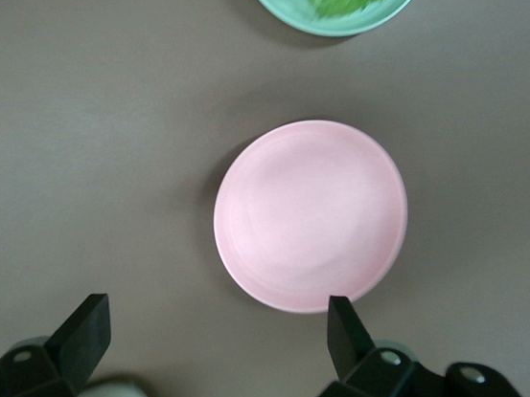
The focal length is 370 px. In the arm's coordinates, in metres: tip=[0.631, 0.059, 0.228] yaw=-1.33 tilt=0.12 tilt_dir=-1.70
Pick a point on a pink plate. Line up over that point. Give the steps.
Pink plate: pixel (310, 222)
Spot straight below the gripper: (207, 209)
Error right in the picture ~ 0.109 m
Error up in the picture ~ -0.017 m
Picture right, in the arm's axes = (cos(yaw), sin(yaw)) = (cos(-1.33), sin(-1.33)) = (0.238, -0.971)
Picture up, in the arm's axes = (-sin(yaw), cos(yaw)) = (0.971, 0.238)
Move = error right * picture right + error up * picture up = 0.109 * (0.238, -0.971) + (-0.017) * (0.971, 0.238) = (0.009, -0.110) m
New position = tip + move = (0.631, 0.059) + (0.009, -0.110) = (0.640, -0.051) m
Distance to move = sqrt(0.009**2 + (-0.110)**2) = 0.110 m
Lined up to begin with (within 0.02 m)? 0.110 >= 0.02, so no
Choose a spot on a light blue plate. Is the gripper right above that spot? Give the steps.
Light blue plate: pixel (288, 4)
Spot straight below the gripper: (207, 209)
Error right in the picture ~ 0.084 m
Error up in the picture ~ 0.203 m
Picture right, in the arm's axes = (cos(yaw), sin(yaw)) = (cos(-1.33), sin(-1.33)) = (0.238, -0.971)
Picture up, in the arm's axes = (-sin(yaw), cos(yaw)) = (0.971, 0.238)
Move = error right * picture right + error up * picture up = 0.084 * (0.238, -0.971) + 0.203 * (0.971, 0.238) = (0.217, -0.033) m
New position = tip + move = (0.631, 0.059) + (0.217, -0.033) = (0.848, 0.026) m
Distance to move = sqrt(0.217**2 + (-0.033)**2) = 0.219 m
Lined up (within 0.02 m)? 0.219 >= 0.02, so no
